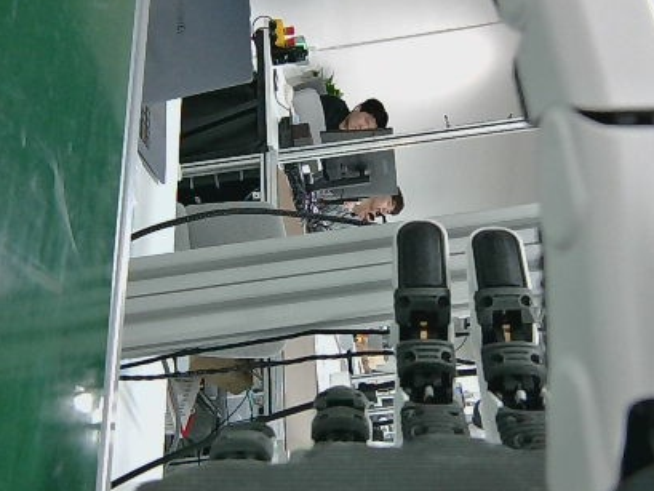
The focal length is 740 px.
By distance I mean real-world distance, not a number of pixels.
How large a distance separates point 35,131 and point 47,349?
78 millimetres

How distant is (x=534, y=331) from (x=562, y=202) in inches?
5.41

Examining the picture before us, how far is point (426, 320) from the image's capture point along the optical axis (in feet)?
0.75

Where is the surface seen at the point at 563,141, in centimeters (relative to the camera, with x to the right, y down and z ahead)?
(3.1, -1.4, 9.7)

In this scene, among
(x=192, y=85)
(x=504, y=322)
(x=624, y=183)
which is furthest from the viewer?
(x=192, y=85)

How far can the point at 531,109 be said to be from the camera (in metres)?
0.10

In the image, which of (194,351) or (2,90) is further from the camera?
(194,351)

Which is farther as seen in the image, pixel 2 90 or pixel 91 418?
pixel 91 418

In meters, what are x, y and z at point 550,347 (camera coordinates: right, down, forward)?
(0.029, 0.013, 0.096)

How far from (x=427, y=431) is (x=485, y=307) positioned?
49 millimetres

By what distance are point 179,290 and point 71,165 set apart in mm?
187

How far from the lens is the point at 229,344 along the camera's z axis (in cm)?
47.4

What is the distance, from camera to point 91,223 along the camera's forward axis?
31.0 cm

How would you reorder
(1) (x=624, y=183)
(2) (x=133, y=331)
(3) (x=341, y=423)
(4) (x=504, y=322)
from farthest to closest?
(2) (x=133, y=331), (4) (x=504, y=322), (3) (x=341, y=423), (1) (x=624, y=183)

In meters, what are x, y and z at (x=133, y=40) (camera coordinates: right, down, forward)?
(-0.105, -0.111, 0.408)

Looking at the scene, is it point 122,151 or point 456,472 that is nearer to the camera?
point 456,472

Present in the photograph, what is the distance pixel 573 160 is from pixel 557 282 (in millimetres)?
16

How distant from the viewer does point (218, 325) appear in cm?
46.6

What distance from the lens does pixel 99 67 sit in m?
0.34

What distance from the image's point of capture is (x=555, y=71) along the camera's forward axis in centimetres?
9.9

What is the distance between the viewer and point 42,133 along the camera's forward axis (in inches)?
10.76

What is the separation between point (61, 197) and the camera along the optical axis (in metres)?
0.28

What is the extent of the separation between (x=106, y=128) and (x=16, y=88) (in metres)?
0.09
